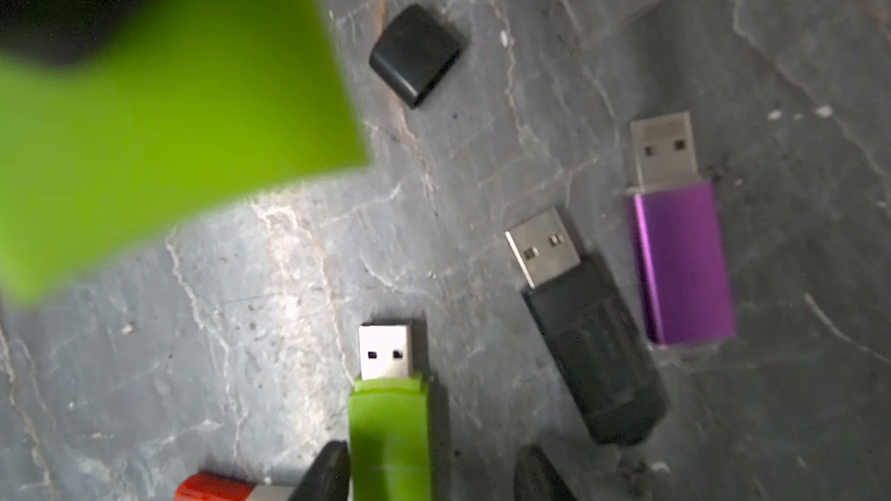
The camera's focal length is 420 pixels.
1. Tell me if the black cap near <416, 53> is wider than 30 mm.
No
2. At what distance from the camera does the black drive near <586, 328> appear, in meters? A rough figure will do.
0.09 m from the camera.
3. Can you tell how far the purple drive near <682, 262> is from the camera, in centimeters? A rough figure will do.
Maybe 9 cm.
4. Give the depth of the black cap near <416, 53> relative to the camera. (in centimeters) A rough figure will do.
It's roughly 9 cm from the lens.
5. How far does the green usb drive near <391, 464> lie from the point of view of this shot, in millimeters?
Around 93 mm.
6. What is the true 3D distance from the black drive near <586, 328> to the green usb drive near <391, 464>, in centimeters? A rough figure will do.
Straight line: 5 cm.
